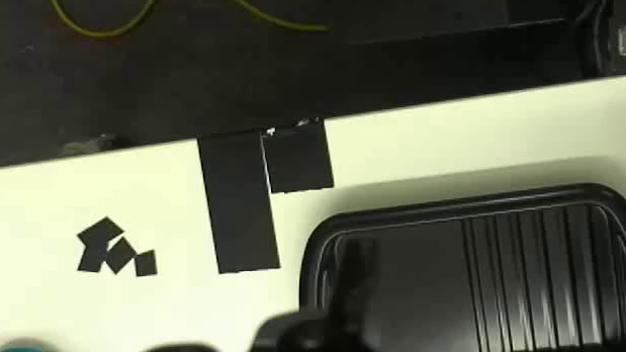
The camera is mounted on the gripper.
Please compare point column 503, row 349 and point column 88, row 68 and say which is nearer to the camera. Answer: point column 503, row 349
Please compute the straight-line distance between point column 467, row 204 and point column 88, row 68. (Unit: inches) Answer: ~48.1 in
Distance of point column 41, row 14 from the lens? (Unit: inches) Answer: ~63.3 in
Give the depth of point column 467, row 204 relative to the camera. (Unit: inches) Answer: ~21.4 in
How far away from the viewer does point column 291, row 297 sit? (Unit: inches) Answer: ~23.9 in
